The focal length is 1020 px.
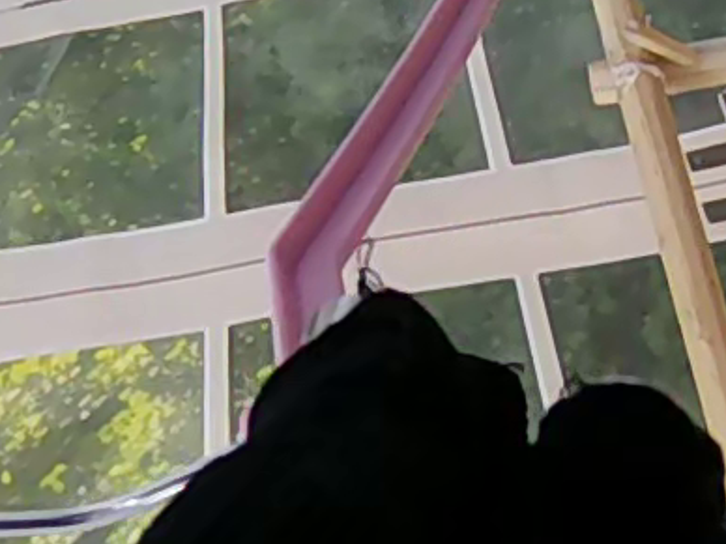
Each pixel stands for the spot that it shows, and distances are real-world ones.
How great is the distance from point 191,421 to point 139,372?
4.8 centimetres

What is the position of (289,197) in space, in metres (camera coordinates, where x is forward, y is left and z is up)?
(0.644, 0.044, 0.044)

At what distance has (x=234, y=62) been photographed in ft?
2.357

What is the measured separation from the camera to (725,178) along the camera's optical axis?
24.31 inches

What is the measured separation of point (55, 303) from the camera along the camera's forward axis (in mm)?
616

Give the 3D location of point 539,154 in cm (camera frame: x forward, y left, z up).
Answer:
(65.2, -11.2, 7.2)

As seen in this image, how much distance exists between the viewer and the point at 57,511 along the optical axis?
52.8cm

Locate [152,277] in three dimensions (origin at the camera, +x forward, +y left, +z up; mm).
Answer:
(620, 124, -5)

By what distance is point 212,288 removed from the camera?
0.612 meters

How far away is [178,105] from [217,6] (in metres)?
0.092

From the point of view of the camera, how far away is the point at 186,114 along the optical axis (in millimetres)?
696

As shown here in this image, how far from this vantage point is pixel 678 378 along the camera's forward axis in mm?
540

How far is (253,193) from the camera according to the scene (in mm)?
648

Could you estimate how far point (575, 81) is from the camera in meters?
0.679
